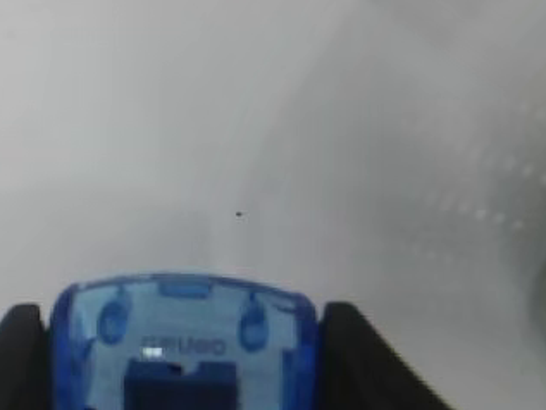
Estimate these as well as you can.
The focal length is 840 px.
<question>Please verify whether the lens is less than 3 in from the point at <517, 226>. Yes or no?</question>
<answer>no</answer>
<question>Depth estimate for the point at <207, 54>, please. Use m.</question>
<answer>0.161 m</answer>
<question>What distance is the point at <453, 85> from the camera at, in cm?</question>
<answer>16.5 cm</answer>
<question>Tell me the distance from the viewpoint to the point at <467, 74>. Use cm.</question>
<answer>16.5 cm</answer>
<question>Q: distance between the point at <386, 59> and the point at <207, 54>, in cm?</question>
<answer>3.4 cm</answer>
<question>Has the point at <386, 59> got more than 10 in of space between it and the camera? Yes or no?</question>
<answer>no</answer>
